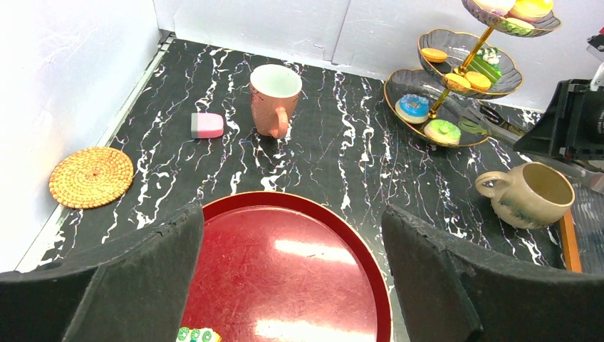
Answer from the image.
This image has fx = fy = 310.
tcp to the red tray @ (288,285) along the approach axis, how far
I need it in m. 0.061
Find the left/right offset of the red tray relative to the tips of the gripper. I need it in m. left: 0.008
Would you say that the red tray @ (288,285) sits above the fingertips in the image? no
